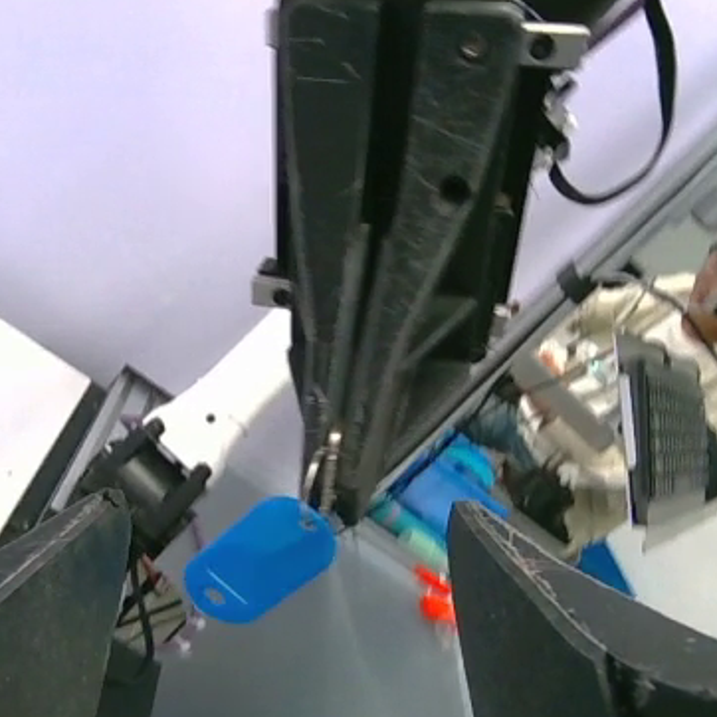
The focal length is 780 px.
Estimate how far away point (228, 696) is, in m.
0.65
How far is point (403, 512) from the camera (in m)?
1.11
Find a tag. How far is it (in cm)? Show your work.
Location: (280, 547)
Edge pixels: (232, 527), (288, 595)
Span in pixels = √((288 − 232)² + (595 − 527)²) = 88 px
Real span ≈ 2.0 cm
Distance = focal length × real span ÷ span in pixels = 780 × 2.0 ÷ 88 = 17.7 cm
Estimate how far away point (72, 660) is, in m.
0.12
